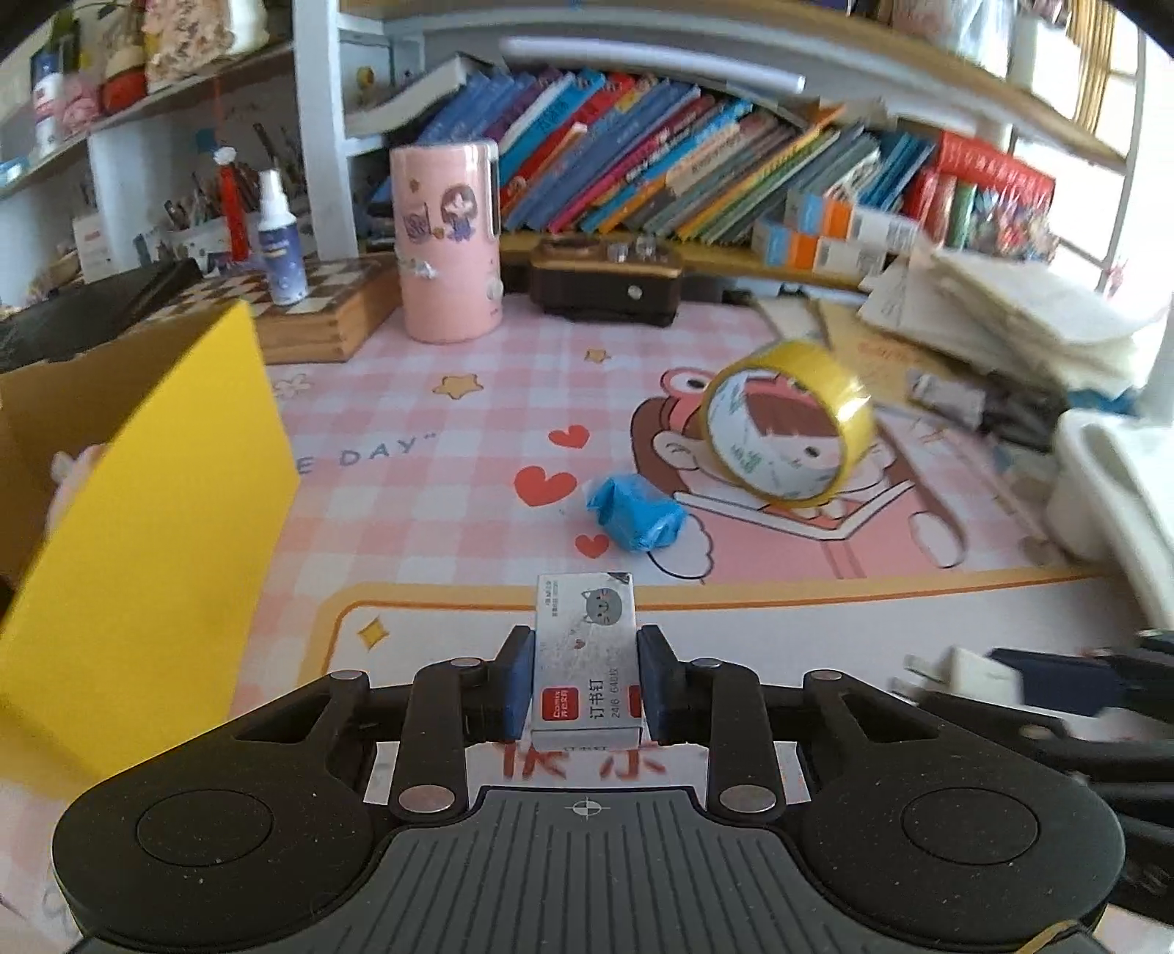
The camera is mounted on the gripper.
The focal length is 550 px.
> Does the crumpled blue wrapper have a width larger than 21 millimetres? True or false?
true
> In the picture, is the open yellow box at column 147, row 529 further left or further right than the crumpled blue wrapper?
left
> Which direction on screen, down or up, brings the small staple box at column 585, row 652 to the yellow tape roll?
up
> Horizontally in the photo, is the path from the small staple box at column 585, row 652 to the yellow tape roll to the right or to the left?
right
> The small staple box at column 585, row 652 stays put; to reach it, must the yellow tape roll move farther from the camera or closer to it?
closer
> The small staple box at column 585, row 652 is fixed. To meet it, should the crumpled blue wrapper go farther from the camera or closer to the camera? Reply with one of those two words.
closer
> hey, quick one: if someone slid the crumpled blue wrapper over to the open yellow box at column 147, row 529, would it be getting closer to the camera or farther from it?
closer
